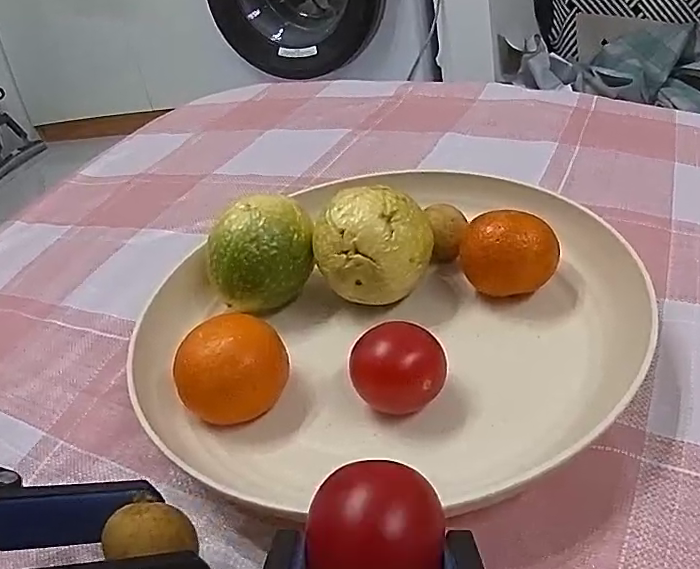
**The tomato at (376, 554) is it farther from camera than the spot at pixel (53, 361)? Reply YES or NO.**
NO.

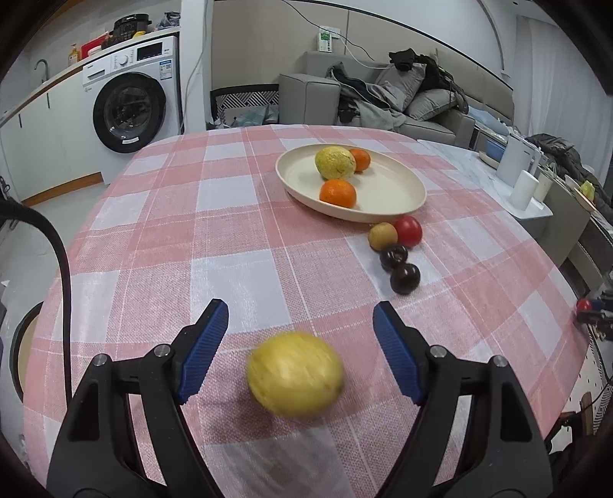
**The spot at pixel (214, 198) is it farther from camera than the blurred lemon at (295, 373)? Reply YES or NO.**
YES.

